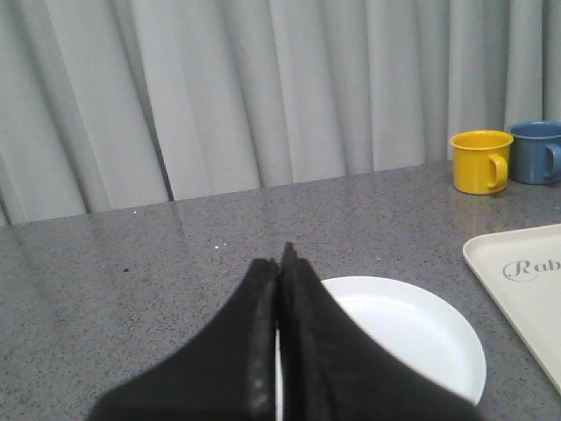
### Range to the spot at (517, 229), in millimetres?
491 millimetres

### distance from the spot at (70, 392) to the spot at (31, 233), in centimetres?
42.2 centimetres

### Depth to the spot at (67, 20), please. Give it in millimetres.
631 millimetres

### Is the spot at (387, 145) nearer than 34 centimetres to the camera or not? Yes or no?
no

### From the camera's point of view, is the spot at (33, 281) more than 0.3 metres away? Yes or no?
yes

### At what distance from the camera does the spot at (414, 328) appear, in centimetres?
36.8 centimetres

